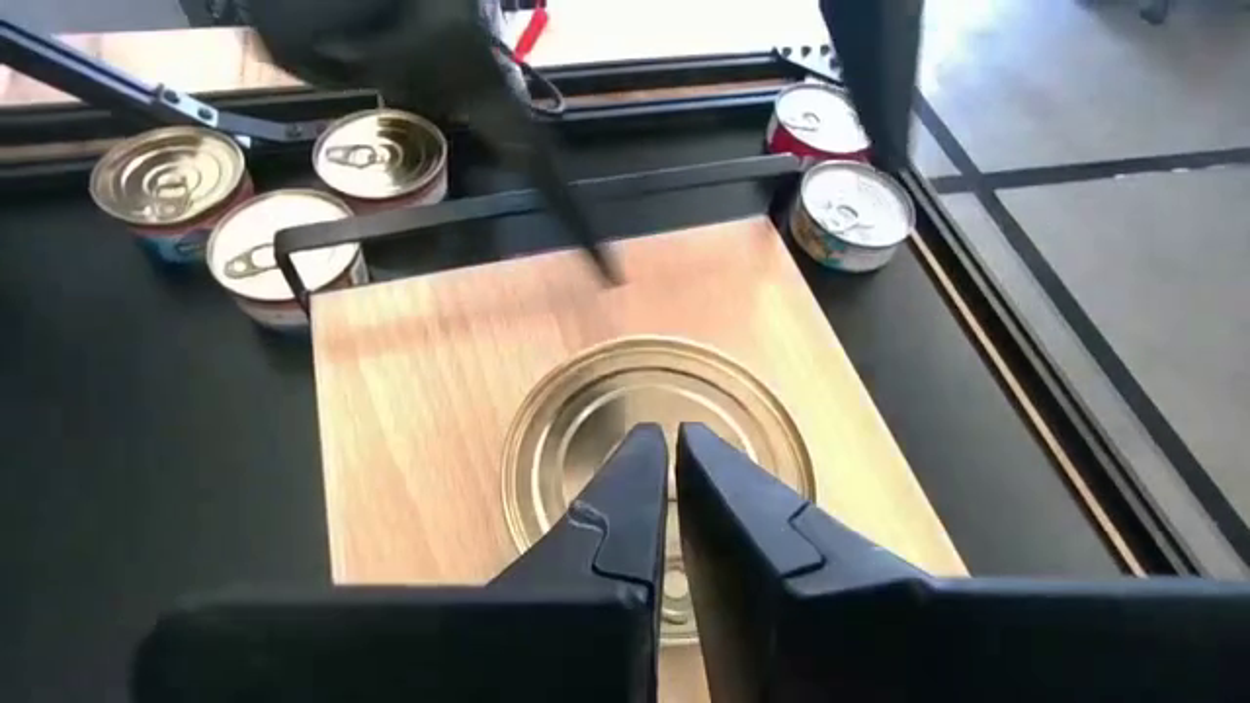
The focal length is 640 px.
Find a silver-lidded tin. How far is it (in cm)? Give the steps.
Location: (852, 215)
Edges: (800, 192), (898, 241)
Span in pixels = sqrt((898 - 800)^2 + (241 - 192)^2) = 110 px
Real span ≈ 7.9 cm
Distance = focal length * real span / span in pixels = 640 * 7.9 / 110 = 46.0 cm
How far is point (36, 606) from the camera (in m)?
0.31
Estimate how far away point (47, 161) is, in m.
0.44
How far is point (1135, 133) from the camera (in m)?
2.03
